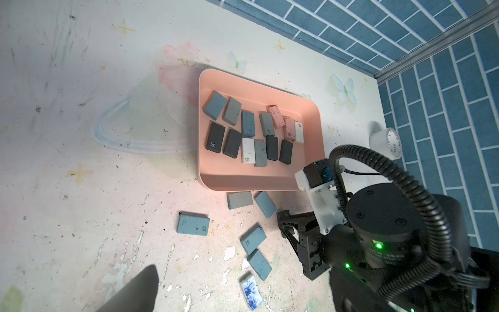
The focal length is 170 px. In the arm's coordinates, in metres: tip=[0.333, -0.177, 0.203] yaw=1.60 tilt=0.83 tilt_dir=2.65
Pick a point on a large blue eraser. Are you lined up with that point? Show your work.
Large blue eraser: pixel (193, 225)
Going straight down, the gripper lands at: (182, 232)
Offset right in the image: about 0.014 m
Offset up in the image: about 0.009 m
Image right, in the arm's axes = (cos(yaw), sin(yaw)) = (cos(1.60), sin(1.60)) = (-0.029, 1.000)
Image up, in the arm's axes = (-sin(yaw), cos(yaw)) = (-1.000, -0.029)
Move = offset right * image right + offset up * image up = 0.014 * (-0.029, 1.000) + 0.009 * (-1.000, -0.029) = (-0.009, 0.014) m
Goal = tip + move = (0.333, -0.177) + (-0.009, 0.014) = (0.324, -0.163) m
Distance to move = sqrt((-0.009)^2 + 0.014^2) = 0.017 m
Lined up (within 0.02 m)? 0.017 < 0.02, so yes
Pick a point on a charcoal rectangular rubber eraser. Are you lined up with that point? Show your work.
Charcoal rectangular rubber eraser: pixel (232, 141)
Going straight down, the gripper lands at: (182, 232)
Offset right in the image: about 0.073 m
Offset up in the image: about 0.139 m
Image right, in the arm's axes = (cos(yaw), sin(yaw)) = (cos(1.60), sin(1.60)) = (-0.029, 1.000)
Image up, in the arm's axes = (-sin(yaw), cos(yaw)) = (-1.000, -0.029)
Move = offset right * image right + offset up * image up = 0.073 * (-0.029, 1.000) + 0.139 * (-1.000, -0.029) = (-0.141, 0.069) m
Goal = tip + move = (0.333, -0.177) + (-0.141, 0.069) = (0.192, -0.108) m
Distance to move = sqrt((-0.141)^2 + 0.069^2) = 0.157 m
Lined up (within 0.02 m)? 0.157 >= 0.02, so no
